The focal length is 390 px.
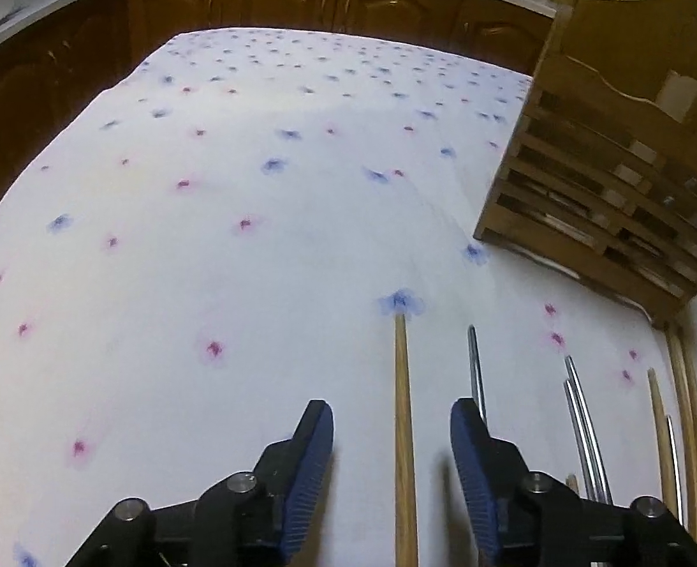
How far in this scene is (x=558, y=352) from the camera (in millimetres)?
171

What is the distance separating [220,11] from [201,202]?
1.133m

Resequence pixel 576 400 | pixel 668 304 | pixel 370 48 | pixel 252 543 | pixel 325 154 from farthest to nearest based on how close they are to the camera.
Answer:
pixel 370 48 → pixel 325 154 → pixel 668 304 → pixel 576 400 → pixel 252 543

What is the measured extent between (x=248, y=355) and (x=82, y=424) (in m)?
0.078

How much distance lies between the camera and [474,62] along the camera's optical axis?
419 mm

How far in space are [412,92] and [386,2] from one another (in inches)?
34.44

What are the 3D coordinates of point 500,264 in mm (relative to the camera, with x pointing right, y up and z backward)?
(82, 11, -203)

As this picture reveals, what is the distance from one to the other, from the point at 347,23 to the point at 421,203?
1.053 m

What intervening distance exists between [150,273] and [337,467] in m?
0.123

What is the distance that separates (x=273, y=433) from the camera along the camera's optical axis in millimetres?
136

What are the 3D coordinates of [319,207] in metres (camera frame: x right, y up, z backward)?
(-0.016, 0.041, -0.212)

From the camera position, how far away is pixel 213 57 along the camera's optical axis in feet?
1.131

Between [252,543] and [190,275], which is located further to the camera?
[190,275]

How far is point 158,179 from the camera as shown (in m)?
0.215

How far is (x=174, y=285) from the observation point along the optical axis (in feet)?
0.561

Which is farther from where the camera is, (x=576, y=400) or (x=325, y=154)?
(x=325, y=154)

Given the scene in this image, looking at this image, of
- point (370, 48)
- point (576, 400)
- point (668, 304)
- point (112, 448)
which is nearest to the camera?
point (112, 448)

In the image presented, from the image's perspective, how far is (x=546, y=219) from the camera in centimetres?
18.7

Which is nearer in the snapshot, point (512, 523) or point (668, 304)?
point (512, 523)

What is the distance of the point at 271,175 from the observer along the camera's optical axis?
22.7 centimetres

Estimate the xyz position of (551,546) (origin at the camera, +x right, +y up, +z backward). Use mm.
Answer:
(37, -49, -54)

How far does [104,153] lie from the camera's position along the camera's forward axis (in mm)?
227

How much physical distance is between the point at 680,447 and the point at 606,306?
95 mm
